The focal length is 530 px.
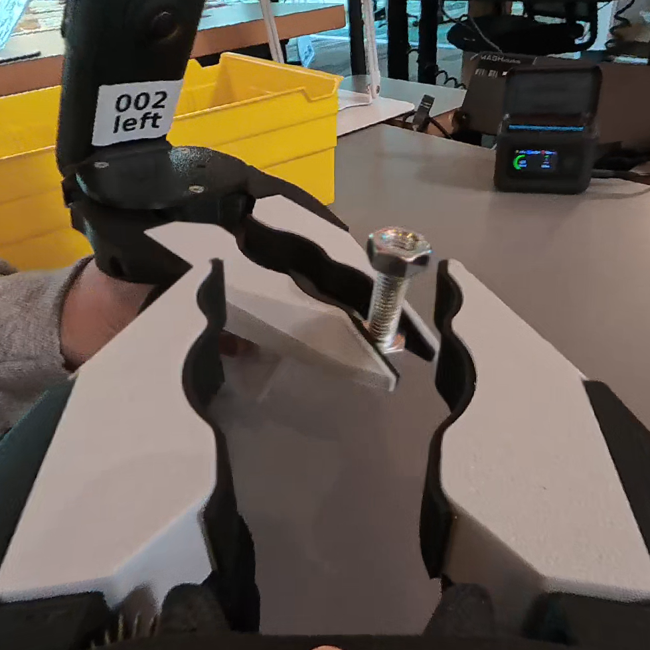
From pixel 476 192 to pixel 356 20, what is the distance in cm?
54.0

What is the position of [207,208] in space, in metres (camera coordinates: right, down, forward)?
(-0.048, -0.048, 0.218)

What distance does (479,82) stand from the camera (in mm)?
653

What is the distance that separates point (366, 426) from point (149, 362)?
0.566 feet

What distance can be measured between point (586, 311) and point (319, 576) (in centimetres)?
21.5

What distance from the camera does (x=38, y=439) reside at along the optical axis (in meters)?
0.082

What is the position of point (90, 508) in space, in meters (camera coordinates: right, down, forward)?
(-0.031, 0.024, 0.072)

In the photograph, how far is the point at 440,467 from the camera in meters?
0.077

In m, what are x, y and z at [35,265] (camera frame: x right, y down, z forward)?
(-0.187, -0.039, 0.345)

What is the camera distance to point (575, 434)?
8.2cm

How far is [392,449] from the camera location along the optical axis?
24.4 cm

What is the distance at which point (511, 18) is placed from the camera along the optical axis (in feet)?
7.890

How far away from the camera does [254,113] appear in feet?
1.216

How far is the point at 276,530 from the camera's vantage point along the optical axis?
0.218 metres

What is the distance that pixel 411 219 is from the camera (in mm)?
430
